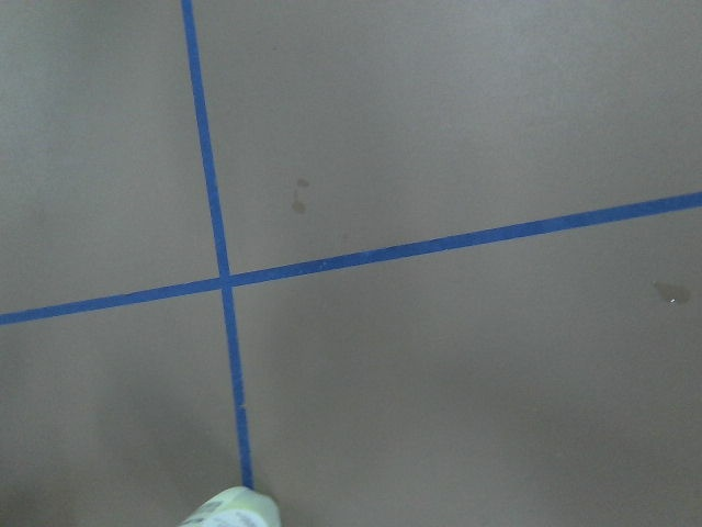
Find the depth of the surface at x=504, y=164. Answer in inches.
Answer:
15.0 in
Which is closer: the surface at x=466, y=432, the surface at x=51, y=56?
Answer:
the surface at x=466, y=432
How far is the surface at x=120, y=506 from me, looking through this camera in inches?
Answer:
17.5 in
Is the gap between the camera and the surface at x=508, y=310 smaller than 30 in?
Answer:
yes
